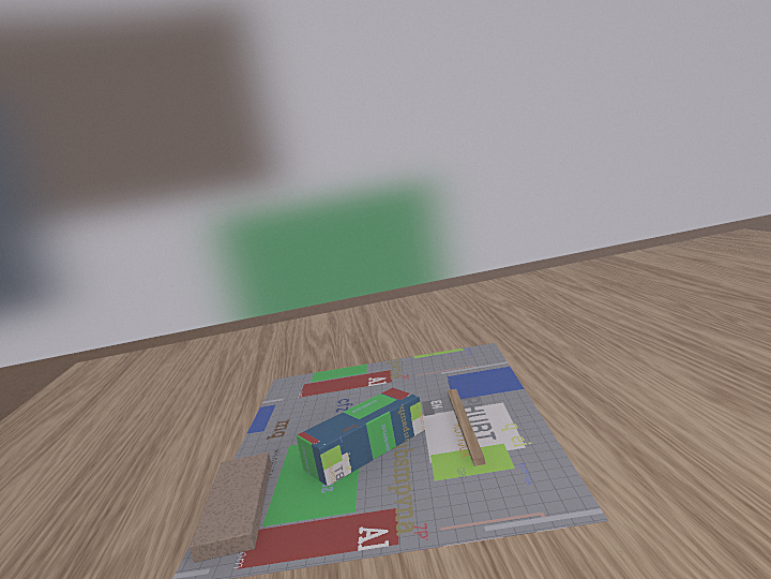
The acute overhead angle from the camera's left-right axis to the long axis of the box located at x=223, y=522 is 84°.
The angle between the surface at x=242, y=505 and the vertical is 90°.
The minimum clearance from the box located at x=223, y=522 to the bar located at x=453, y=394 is 0.155 metres.
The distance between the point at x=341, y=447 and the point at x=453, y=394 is 0.140 metres.
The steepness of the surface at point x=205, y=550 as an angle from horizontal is 90°.
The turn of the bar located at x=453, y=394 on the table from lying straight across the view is 88°.
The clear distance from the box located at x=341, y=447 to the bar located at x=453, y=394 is 0.029 metres.
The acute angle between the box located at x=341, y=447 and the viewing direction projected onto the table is 54°.
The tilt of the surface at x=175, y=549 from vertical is 90°.
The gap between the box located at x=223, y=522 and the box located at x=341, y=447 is 0.028 metres.
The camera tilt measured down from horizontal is 13°.
